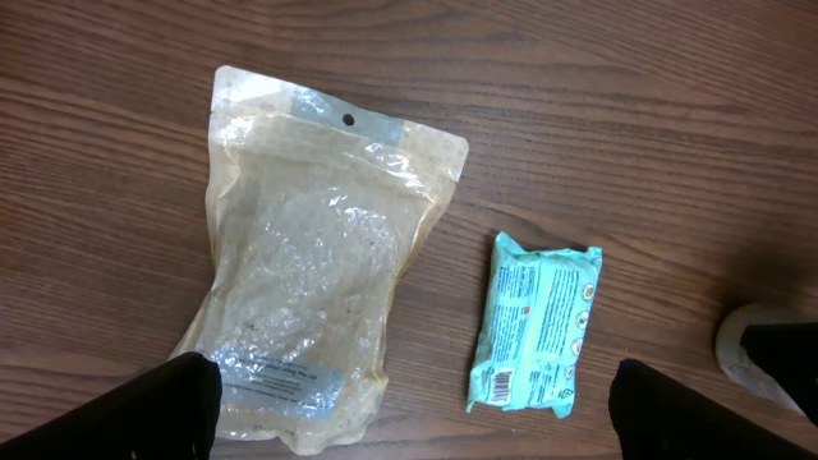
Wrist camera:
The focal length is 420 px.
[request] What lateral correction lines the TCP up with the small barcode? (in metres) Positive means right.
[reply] 0.064
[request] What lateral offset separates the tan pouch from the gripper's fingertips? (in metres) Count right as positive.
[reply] -0.044
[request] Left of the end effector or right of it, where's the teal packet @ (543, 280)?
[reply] right
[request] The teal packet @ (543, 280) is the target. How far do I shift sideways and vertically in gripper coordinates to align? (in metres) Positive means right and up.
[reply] (0.089, -0.078)
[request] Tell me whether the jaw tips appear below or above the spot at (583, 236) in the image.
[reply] below
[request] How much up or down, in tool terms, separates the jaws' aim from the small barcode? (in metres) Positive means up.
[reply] -0.151
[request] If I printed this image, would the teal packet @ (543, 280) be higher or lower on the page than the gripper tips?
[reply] higher
